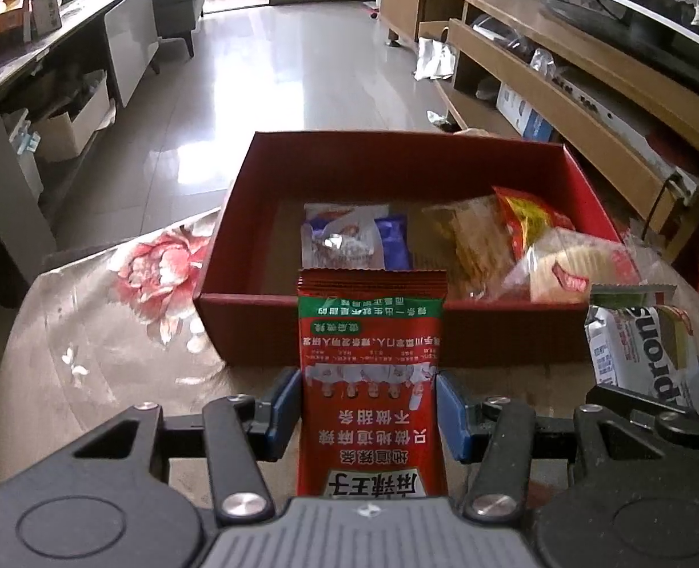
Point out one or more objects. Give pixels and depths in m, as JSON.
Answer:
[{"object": "wafer packet", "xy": [644, 351], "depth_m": 0.141}, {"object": "red spicy-strip packet", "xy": [372, 380], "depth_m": 0.147}, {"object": "long wooden TV cabinet", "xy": [622, 72], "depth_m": 0.419}, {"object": "red box", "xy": [250, 328], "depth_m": 0.241}, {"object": "floral cloth", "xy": [124, 318], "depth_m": 0.294}, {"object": "purple-and-white packet", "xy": [348, 235], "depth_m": 0.282}]

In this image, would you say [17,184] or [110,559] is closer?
[110,559]

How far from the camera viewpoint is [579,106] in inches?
19.40

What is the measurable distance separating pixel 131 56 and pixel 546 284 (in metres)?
1.24

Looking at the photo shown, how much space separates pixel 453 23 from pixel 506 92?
0.639ft

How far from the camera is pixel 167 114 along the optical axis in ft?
3.68

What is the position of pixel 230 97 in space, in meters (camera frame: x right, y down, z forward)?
(-0.369, -0.569, 1.186)

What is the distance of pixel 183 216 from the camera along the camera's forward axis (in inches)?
31.57

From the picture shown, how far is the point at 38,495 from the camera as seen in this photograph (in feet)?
0.17

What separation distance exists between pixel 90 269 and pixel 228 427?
0.31 metres

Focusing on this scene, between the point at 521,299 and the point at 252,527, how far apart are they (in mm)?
232

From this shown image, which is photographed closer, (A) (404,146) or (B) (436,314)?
(B) (436,314)

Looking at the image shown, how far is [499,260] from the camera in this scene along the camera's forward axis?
0.29m

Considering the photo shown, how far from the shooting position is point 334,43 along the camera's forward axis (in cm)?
156.8

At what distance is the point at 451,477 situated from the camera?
8.91 inches

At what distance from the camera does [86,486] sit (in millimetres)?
57

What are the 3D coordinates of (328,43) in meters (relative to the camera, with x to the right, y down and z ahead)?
(-0.096, -0.991, 1.565)

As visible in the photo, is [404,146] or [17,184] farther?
[17,184]
